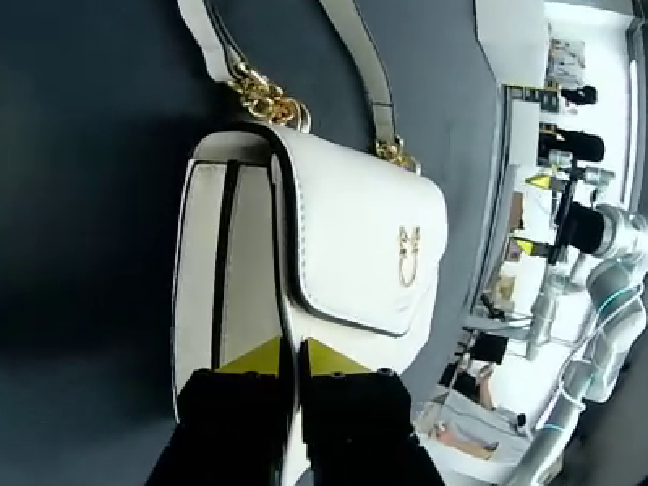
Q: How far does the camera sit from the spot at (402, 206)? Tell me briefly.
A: 173mm, roughly.
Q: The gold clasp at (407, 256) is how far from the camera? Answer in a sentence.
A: The camera is 179mm from the gold clasp at (407, 256).
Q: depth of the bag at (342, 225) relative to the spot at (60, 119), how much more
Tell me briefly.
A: 50mm more distance.
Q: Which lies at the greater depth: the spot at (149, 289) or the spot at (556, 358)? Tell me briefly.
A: Probably the spot at (556, 358).
